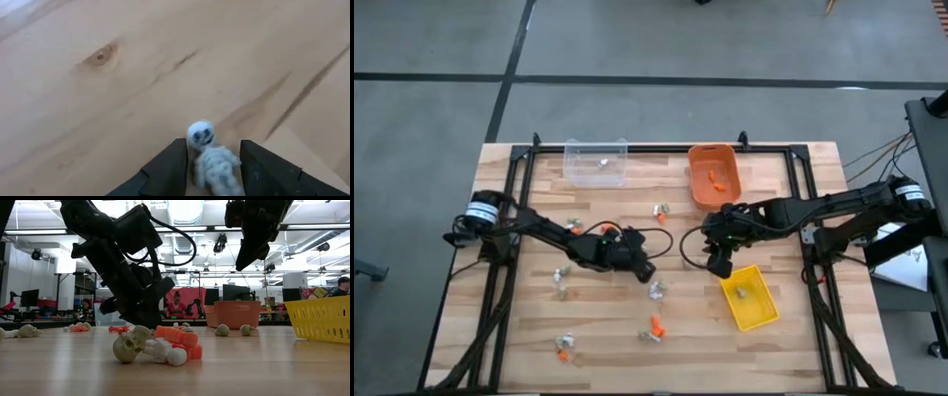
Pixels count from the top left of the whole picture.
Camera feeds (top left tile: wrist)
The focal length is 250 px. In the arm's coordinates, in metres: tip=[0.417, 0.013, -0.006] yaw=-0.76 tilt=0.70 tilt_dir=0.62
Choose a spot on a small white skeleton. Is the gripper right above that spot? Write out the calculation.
Small white skeleton: at (213, 167)
Going straight down, the gripper lands at: (213, 149)
Gap right in the picture ~ -0.002 m
Gap up in the picture ~ -0.008 m
Picture right, in the arm's axes = (cos(yaw), sin(yaw)) = (cos(-0.76), sin(-0.76)) = (0.725, -0.689)
Picture up, in the arm's axes = (-sin(yaw), cos(yaw)) = (0.689, 0.725)
Move = gap right * picture right + gap up * picture up = -0.002 * (0.725, -0.689) + (-0.008) * (0.689, 0.725) = (-0.007, -0.004) m
Goal = tip + move = (0.417, 0.013) + (-0.007, -0.004) = (0.410, 0.009) m
Distance to move = sqrt((-0.007)**2 + (-0.004)**2) = 0.008 m
Lined up (within 0.02 m)? 0.008 < 0.02, so yes
